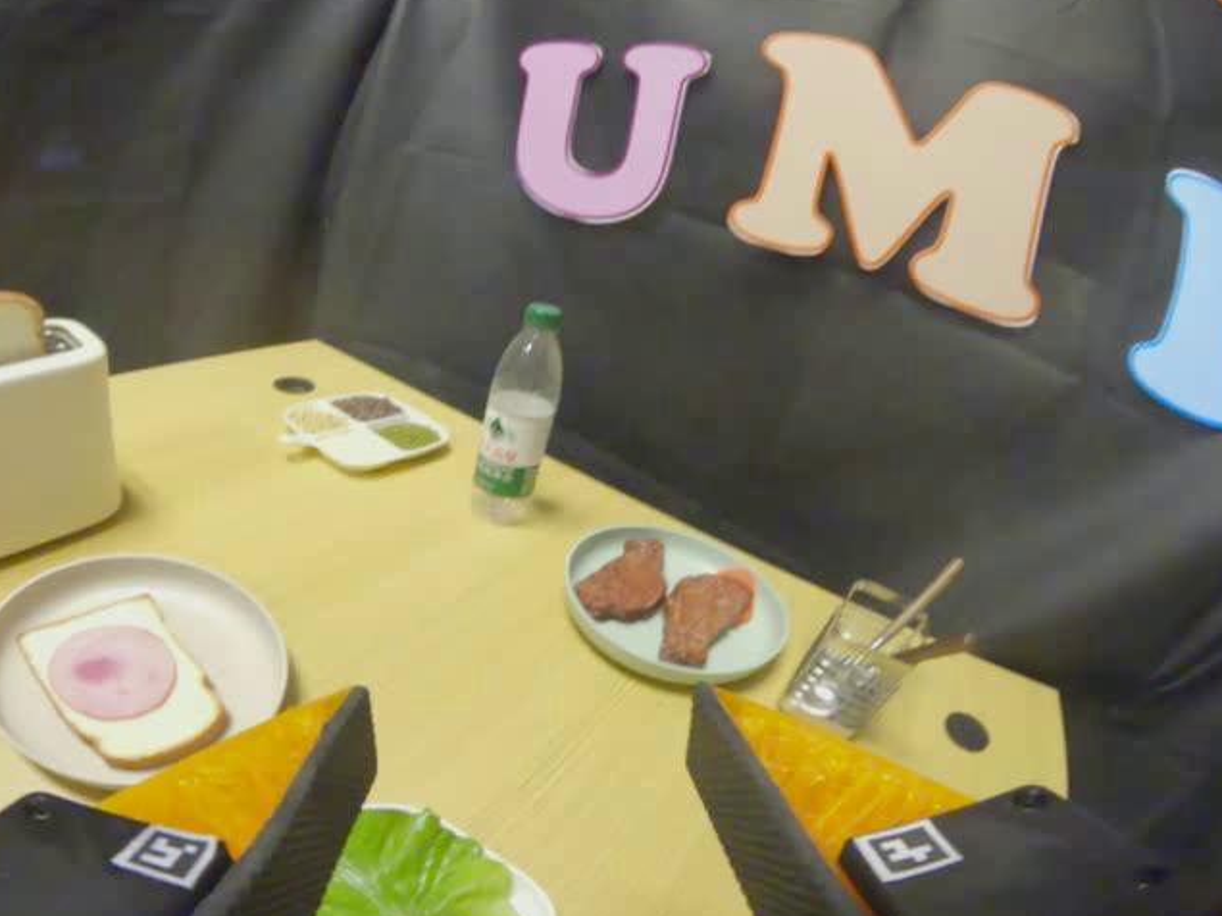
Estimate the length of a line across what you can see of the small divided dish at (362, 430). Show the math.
Physical span ≈ 18.6 cm
Edges: (287, 432), (447, 432)
Span in pixels = 447 − 287 = 160 px
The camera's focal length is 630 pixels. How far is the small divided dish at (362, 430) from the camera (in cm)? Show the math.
Depth = focal length × physical span ÷ span in pixels = 630 × 18.6 ÷ 160 = 73.2 cm
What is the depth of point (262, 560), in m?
0.477
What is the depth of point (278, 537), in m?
0.512
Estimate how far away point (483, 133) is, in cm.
83.5
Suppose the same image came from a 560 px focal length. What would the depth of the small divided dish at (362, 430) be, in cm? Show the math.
Depth = focal length × physical span ÷ span in pixels = 560 × 18.6 ÷ 160 = 65.1 cm
